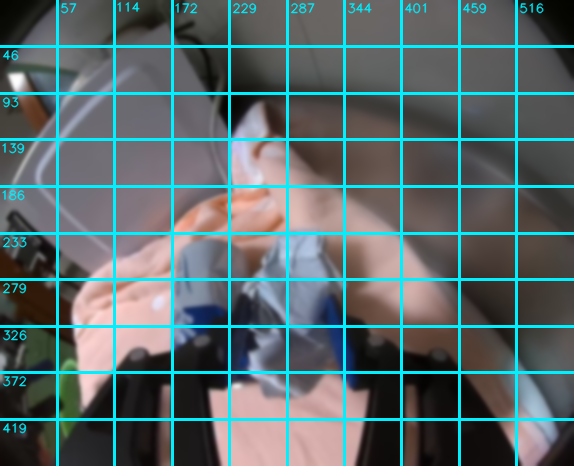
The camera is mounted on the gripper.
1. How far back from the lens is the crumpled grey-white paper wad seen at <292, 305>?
The depth is 11.5 cm.
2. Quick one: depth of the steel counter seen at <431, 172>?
9.9 cm, roughly.
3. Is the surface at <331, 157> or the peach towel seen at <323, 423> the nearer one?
Closer: the peach towel seen at <323, 423>
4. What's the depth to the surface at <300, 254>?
13.0 cm.
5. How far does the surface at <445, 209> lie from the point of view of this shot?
10.4 cm, roughly.
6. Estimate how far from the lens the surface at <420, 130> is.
Roughly 9.0 cm.
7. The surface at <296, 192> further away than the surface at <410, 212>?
Yes
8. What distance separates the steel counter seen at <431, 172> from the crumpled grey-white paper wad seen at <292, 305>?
Best guess: 10.7 cm.
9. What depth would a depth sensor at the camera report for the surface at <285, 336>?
The camera is 11.2 cm from the surface at <285, 336>.
